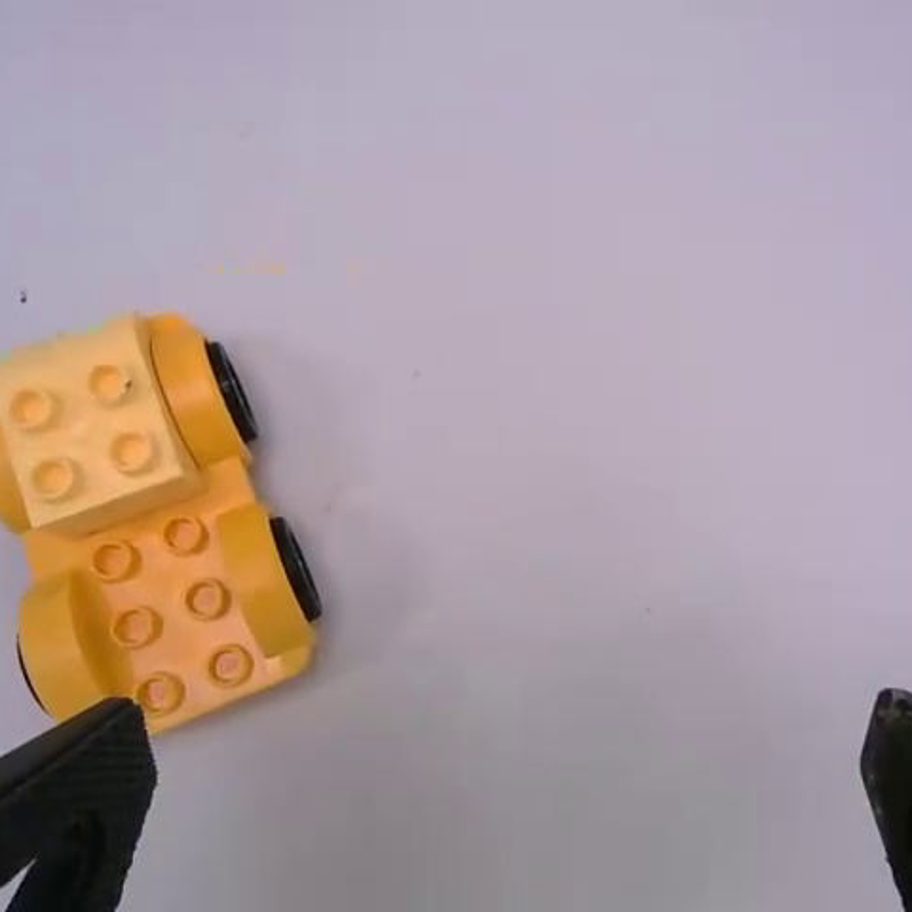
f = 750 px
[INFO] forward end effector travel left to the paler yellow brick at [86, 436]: 2.8 inches
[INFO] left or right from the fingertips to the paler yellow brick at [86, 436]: left
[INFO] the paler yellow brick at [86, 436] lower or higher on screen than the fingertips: higher
